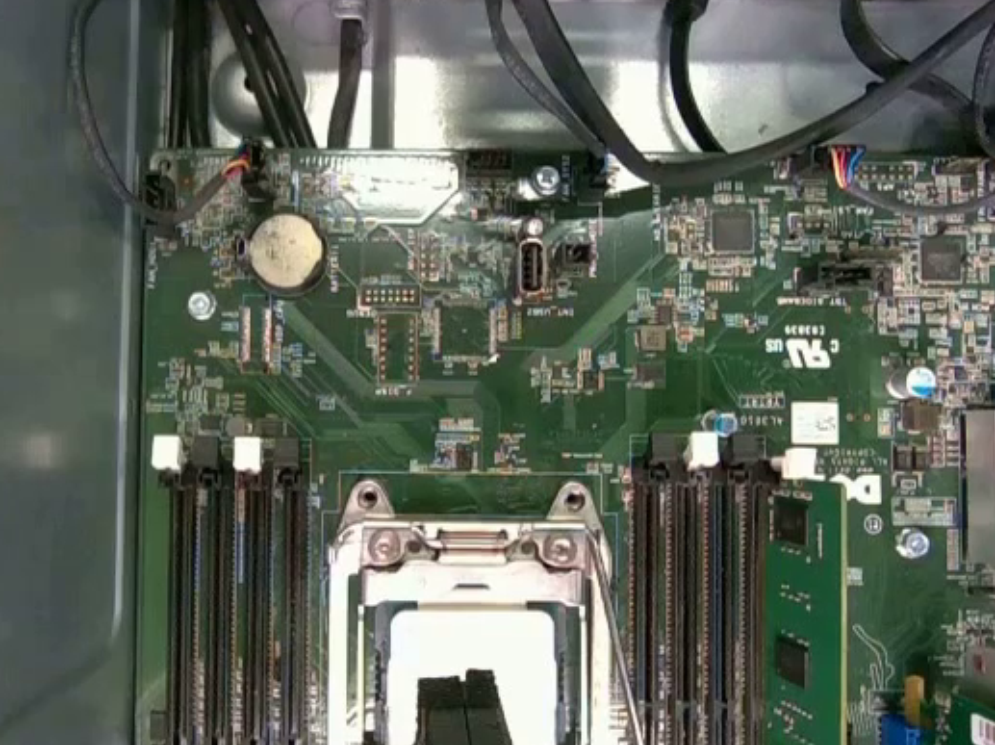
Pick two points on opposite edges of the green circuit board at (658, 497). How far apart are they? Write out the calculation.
Real size ≈ 22.4 cm
Edges: (142, 484), (963, 506)
Apparent size = sqrt((963 - 142)^2 + (506 - 484)^2) = 821 px
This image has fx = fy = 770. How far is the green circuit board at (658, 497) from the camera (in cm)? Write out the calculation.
Distance from the camera = focal length * real size / apparent size = 770 * 22.4 / 821 = 21.0 cm
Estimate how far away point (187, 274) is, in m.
0.210
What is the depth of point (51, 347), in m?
0.165
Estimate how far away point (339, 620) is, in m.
0.203
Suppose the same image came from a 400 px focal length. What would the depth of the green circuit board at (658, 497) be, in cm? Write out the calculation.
Distance from the camera = focal length * real size / apparent size = 400 * 22.4 / 821 = 10.9 cm
